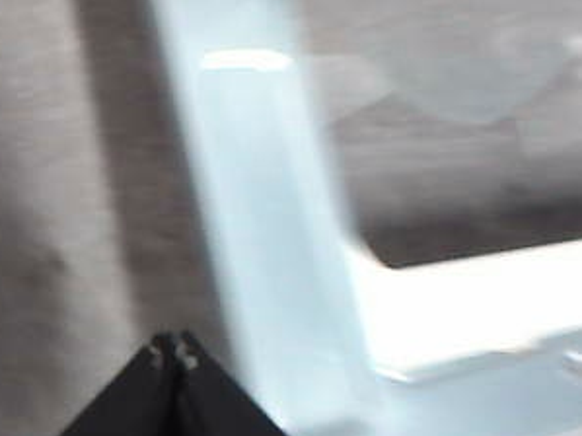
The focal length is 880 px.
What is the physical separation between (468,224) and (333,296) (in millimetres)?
99

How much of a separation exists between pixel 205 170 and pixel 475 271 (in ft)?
0.227

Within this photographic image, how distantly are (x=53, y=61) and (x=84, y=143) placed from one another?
2.0 cm

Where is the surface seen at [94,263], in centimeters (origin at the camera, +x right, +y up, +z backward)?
(-4.2, -1.0, -18.8)

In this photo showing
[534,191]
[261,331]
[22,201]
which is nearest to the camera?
[261,331]

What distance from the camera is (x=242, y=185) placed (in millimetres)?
164

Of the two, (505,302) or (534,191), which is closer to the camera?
(505,302)

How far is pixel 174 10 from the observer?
6.41 inches

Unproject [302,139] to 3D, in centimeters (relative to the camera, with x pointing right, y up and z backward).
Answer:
(0.2, 1.5, -17.4)

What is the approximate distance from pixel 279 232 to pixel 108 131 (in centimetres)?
5.5

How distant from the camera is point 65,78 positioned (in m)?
0.195

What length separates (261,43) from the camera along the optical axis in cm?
17.3

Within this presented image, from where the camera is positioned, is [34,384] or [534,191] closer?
[34,384]

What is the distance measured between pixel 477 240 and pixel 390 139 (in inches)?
1.52

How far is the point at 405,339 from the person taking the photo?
0.590 ft

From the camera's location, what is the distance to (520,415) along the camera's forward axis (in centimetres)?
19.0

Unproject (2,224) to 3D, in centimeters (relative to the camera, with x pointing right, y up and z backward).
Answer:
(-6.0, -0.2, -17.8)

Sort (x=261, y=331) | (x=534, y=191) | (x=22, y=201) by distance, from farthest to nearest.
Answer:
(x=534, y=191) → (x=22, y=201) → (x=261, y=331)

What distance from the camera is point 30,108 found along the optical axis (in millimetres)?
188

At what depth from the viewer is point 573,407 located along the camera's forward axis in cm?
19.9

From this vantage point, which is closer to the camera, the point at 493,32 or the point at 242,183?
the point at 242,183

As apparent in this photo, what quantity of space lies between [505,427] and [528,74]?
14.3 centimetres

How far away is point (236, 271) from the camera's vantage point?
159 millimetres
